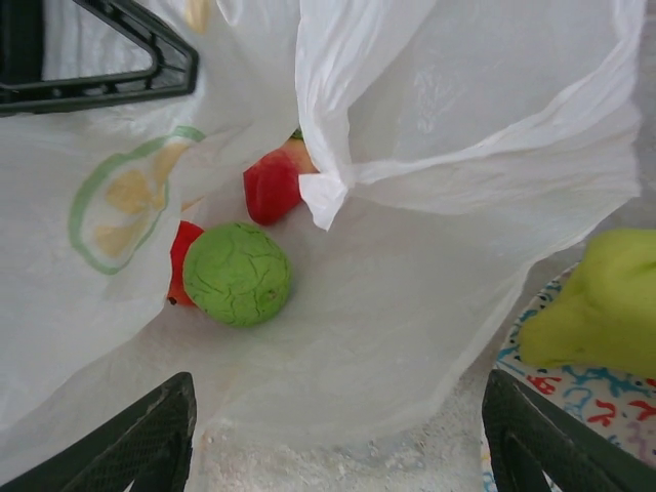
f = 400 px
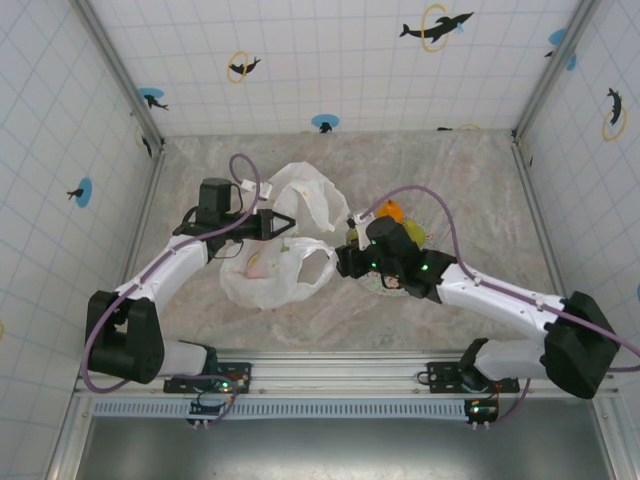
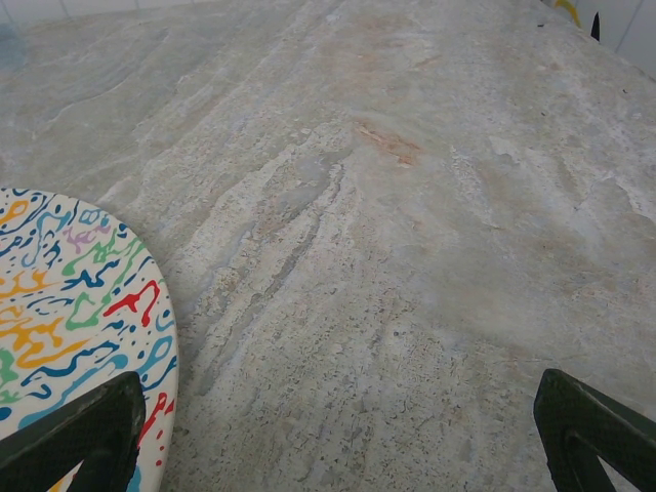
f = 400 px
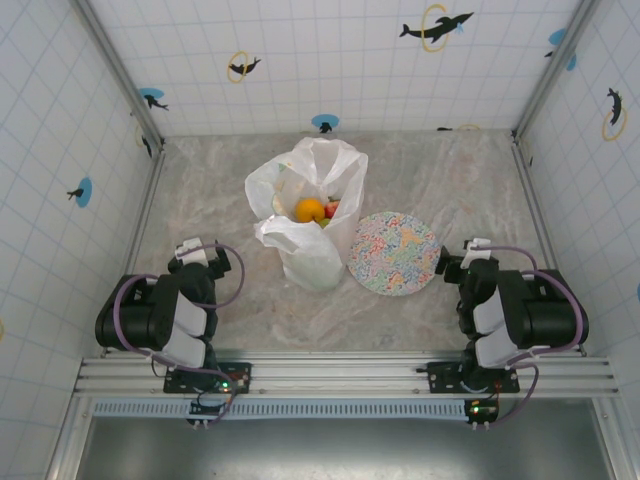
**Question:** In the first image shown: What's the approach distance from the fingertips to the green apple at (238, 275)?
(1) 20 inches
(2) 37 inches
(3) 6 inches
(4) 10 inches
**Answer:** 3

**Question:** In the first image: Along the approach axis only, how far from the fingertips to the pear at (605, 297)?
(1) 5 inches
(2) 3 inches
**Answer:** 2

